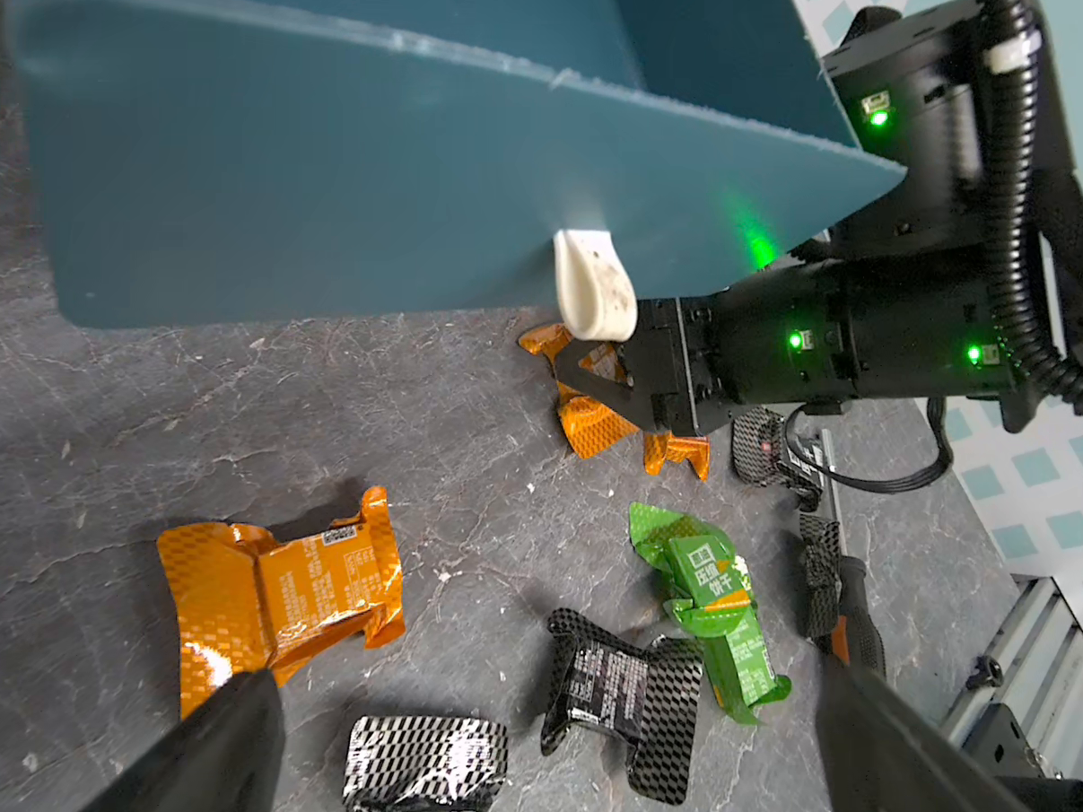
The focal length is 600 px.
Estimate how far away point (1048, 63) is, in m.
0.166
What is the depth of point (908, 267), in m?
0.217
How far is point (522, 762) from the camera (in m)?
0.254
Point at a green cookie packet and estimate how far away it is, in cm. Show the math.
Pixel: (690, 553)
Endpoints: (678, 622), (751, 585)
Span in the image = sqrt((751 - 678)^2 + (622 - 585)^2) = 82 px
Actual span: about 4.3 cm
Depth = focal length * actual span / span in the image = 600 * 4.3 / 82 = 31.5 cm
